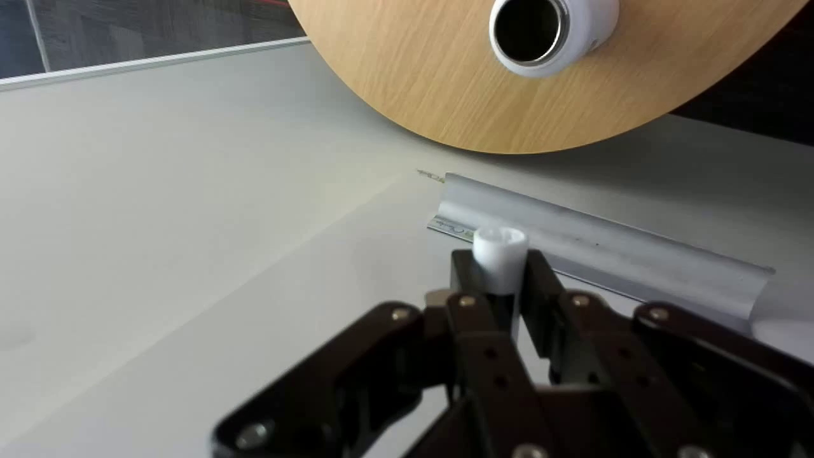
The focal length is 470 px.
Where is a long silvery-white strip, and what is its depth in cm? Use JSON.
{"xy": [645, 266], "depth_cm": 44.5}
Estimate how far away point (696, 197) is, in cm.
71.0
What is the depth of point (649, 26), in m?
0.55
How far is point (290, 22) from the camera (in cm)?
176.9
